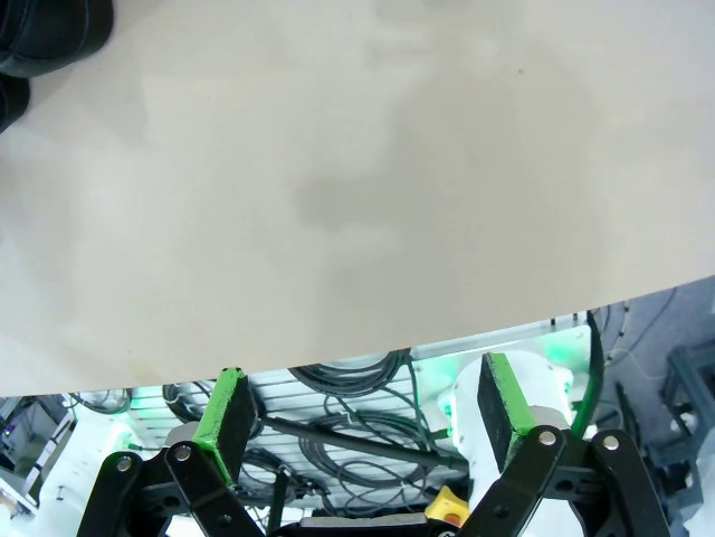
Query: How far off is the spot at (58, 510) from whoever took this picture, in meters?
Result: Approximately 0.509m
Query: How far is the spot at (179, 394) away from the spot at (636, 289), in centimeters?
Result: Approximately 66.1cm
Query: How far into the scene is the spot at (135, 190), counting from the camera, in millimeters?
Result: Approximately 274mm
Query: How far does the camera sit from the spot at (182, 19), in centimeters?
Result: Approximately 20.3cm
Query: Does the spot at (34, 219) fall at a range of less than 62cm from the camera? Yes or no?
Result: Yes
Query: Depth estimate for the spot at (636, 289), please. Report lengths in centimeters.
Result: Approximately 26.2cm
